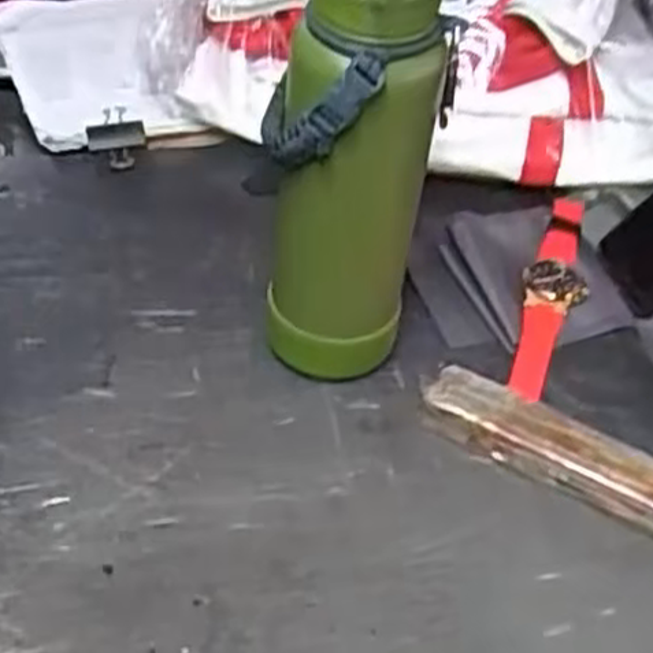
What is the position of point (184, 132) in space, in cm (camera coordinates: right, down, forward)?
(-13.0, -17.5, 93.2)

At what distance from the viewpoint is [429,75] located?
58.6 centimetres

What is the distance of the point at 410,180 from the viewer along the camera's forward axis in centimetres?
63.8

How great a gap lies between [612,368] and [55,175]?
48.6 centimetres

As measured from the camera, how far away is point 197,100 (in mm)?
915

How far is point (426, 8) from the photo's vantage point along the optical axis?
1.846 feet

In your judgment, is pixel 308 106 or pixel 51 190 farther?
pixel 51 190

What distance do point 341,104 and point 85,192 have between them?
13.89 inches

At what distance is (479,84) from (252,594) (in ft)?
1.563

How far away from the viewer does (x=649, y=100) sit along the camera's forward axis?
925mm

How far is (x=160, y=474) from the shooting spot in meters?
0.639

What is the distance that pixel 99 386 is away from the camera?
27.15 inches

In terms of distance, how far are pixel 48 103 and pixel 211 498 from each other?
53.2cm

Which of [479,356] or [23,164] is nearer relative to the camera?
[479,356]

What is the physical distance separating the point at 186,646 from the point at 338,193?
0.934 feet

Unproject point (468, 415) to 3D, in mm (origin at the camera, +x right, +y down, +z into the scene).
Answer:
(94, 60, 670)

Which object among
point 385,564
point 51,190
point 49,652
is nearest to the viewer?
point 49,652

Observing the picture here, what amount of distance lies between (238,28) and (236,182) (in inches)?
4.94

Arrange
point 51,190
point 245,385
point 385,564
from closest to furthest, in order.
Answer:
point 385,564 < point 245,385 < point 51,190

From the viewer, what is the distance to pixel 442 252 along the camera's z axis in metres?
0.799

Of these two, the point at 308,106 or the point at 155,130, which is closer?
the point at 308,106

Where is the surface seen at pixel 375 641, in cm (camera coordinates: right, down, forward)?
(2.9, 18.2, 56.5)

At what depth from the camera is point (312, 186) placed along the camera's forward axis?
61.6 cm
